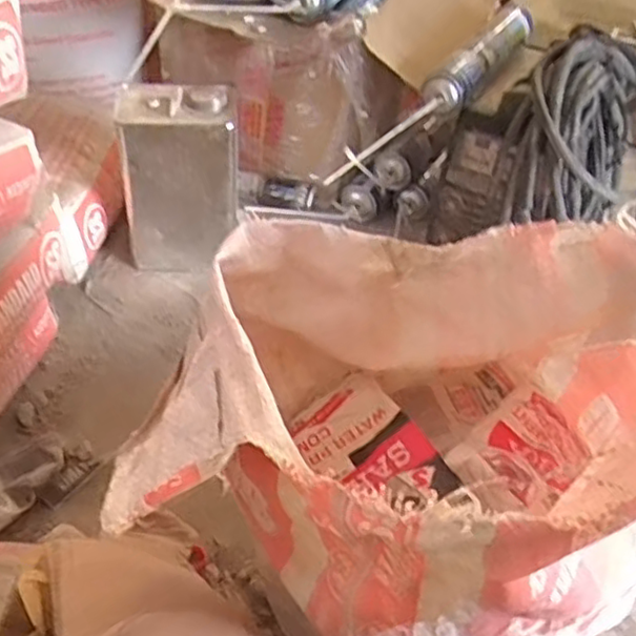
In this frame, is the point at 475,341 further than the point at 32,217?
No

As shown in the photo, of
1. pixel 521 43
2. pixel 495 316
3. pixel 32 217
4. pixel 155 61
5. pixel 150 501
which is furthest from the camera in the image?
pixel 155 61

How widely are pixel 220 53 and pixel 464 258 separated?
727 mm

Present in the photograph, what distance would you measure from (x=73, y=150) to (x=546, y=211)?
2.256 ft

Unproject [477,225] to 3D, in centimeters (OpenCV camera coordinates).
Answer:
(23.3, -13.3, 104.3)

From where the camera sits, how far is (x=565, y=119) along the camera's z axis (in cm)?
91.6

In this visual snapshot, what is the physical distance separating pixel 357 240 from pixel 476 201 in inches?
21.23

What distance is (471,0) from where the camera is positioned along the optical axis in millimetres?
1292

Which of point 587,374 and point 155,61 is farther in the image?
point 155,61

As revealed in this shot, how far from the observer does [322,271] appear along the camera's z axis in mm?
540

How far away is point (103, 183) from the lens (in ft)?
3.40

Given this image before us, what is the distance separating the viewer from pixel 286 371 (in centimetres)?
60.8

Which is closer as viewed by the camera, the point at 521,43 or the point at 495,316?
the point at 495,316

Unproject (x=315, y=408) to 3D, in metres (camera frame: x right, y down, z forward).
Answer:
(-0.002, 0.076, 0.584)

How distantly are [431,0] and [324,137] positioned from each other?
318 millimetres

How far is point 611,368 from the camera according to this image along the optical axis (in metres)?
0.55

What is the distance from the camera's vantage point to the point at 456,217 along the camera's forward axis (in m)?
1.07

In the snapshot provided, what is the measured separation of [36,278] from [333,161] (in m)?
0.56

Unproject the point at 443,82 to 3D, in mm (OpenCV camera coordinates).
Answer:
(171, -320, 990)

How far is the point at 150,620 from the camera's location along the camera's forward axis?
44.1cm

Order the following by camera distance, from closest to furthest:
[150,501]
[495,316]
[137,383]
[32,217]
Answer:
1. [150,501]
2. [495,316]
3. [32,217]
4. [137,383]

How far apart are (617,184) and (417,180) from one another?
32.6 centimetres

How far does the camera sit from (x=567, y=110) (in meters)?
0.92
